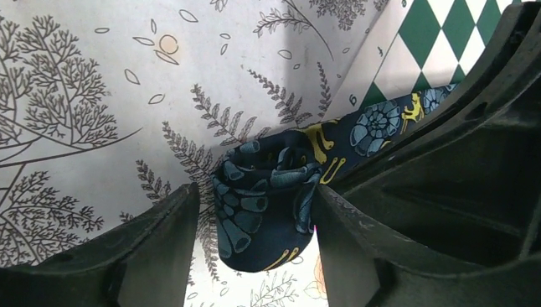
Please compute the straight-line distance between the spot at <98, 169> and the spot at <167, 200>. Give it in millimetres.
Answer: 29 millimetres
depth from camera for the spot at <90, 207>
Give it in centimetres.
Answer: 12.8 centimetres
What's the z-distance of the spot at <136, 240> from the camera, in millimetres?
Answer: 87 millimetres
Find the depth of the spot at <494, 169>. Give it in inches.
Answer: 5.2 inches
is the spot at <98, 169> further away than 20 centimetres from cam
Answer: no
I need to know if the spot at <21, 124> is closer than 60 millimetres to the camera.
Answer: no
